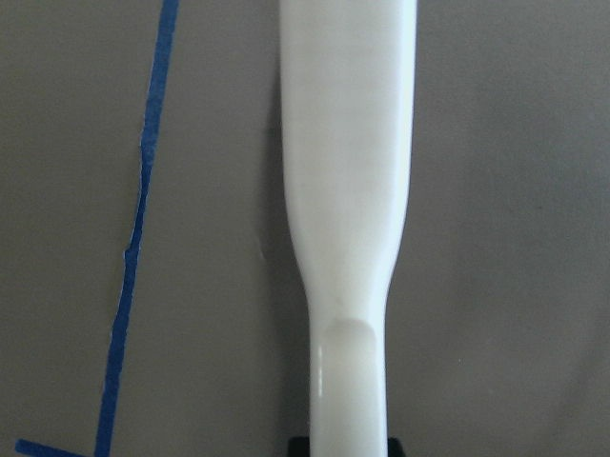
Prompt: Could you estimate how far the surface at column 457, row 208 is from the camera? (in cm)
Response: 24.6 cm

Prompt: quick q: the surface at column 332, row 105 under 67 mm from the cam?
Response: no

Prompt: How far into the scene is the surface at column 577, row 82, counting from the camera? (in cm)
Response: 23.3 cm

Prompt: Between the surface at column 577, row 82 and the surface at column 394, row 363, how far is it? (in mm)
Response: 183 mm

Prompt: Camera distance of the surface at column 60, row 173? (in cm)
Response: 26.8 cm

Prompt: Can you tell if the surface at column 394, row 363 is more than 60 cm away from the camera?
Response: no

